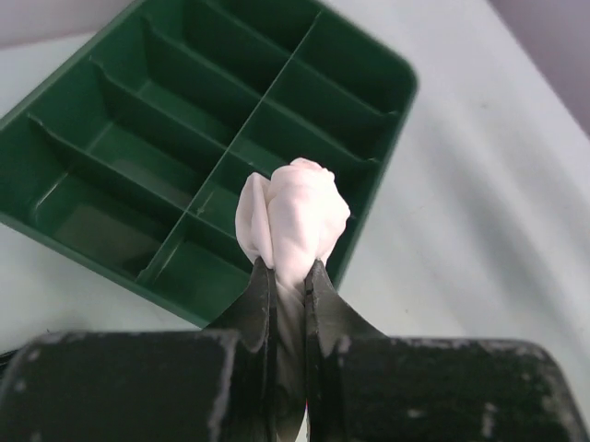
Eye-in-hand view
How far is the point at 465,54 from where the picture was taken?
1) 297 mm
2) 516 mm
2
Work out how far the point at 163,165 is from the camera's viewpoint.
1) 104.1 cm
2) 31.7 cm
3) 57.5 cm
2
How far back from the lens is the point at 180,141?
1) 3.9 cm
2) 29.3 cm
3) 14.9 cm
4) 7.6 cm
2
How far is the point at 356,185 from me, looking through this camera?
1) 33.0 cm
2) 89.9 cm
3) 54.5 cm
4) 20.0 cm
1
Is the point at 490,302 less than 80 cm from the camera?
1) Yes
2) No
1
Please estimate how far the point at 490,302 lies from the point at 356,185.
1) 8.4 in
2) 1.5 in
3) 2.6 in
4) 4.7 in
1
